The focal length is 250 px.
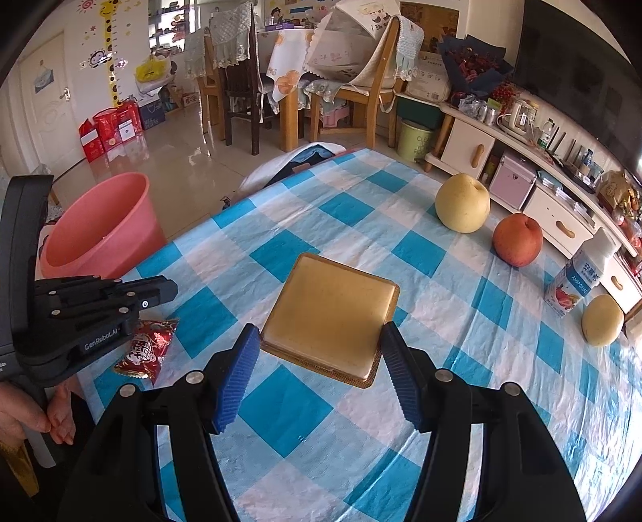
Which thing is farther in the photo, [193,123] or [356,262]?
[193,123]

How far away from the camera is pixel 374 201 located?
337 mm

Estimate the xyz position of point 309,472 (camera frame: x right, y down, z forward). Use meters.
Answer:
(-0.010, 0.149, 0.132)

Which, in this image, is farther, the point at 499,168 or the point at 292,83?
the point at 292,83

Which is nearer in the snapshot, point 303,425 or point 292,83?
point 303,425

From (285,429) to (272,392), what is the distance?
3.2 centimetres

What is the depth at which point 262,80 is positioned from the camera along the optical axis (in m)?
1.018

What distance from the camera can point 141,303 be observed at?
0.462 feet

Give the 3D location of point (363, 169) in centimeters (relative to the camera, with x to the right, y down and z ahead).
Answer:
(7.0, -16.5, 39.9)

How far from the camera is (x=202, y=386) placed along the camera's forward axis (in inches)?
2.71

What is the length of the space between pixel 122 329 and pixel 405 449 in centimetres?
21.2

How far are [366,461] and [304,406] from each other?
0.066 metres

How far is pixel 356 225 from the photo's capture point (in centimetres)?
30.1

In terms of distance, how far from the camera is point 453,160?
115.4 centimetres

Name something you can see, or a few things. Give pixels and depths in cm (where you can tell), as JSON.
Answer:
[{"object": "flat gold tray", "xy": [331, 315], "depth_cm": 12.0}, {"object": "red apple", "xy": [518, 239], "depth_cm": 24.4}, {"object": "milk carton", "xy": [578, 276]}, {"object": "yellow pear", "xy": [462, 208], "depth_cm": 27.0}, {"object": "smaller yellow fruit", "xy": [602, 319]}]

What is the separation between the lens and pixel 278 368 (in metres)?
0.185

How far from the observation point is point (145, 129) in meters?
1.988

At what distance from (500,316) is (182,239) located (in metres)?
0.381
